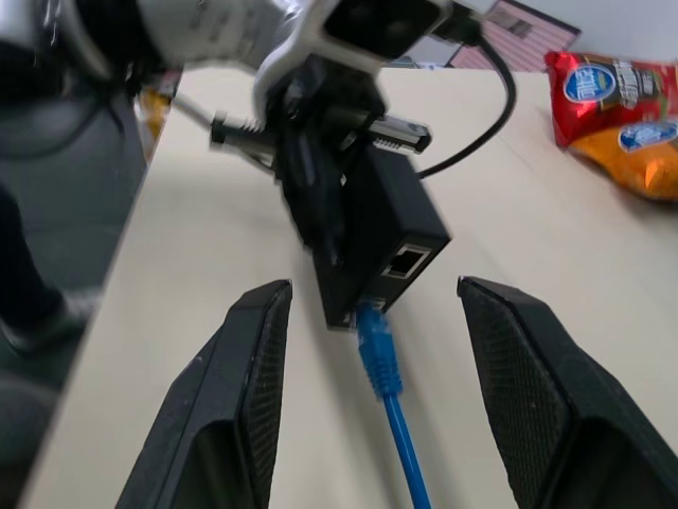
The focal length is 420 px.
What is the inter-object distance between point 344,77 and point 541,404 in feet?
0.514

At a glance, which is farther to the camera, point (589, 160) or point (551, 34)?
point (551, 34)

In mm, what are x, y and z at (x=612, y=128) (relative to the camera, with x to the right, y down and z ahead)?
(309, -138, 459)

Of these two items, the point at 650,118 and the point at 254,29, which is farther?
the point at 650,118

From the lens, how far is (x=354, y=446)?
204 millimetres

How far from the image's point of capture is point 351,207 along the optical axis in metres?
0.175

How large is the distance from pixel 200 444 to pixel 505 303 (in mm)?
58

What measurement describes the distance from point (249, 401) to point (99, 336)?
224mm

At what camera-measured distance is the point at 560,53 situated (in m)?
0.508

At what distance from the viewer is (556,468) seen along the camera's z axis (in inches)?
2.43

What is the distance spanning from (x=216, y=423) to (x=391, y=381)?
0.116 m

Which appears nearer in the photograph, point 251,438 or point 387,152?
point 251,438

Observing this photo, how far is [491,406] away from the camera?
8.4 centimetres

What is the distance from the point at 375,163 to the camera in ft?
0.546

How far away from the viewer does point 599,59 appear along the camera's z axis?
0.490 m

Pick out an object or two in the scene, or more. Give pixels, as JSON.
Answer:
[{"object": "blue Ethernet cable", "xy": [394, 419]}]

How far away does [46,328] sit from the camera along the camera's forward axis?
902 millimetres

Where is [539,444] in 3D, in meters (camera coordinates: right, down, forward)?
(0.032, 0.030, 0.064)
